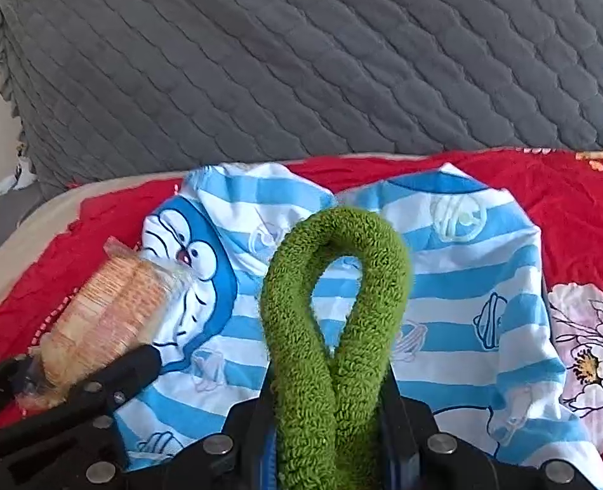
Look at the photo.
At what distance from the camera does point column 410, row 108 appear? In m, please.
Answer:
Approximately 0.480 m
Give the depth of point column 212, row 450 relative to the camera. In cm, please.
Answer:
Approximately 7.2 cm
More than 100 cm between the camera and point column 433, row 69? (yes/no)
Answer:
No
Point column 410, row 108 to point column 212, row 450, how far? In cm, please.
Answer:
Approximately 49.3 cm
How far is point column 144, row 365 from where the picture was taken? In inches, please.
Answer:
Approximately 6.2 in
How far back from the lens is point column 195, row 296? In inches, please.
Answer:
Approximately 12.6 in
